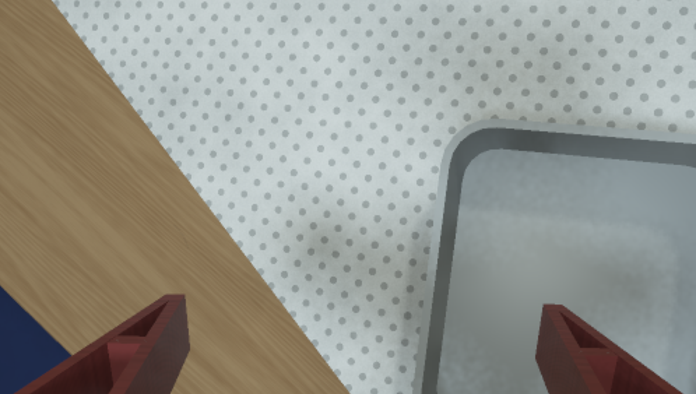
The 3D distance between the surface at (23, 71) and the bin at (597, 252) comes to 28 cm.
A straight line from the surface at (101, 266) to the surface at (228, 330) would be 7 cm long.
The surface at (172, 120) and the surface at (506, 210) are 16 cm apart.
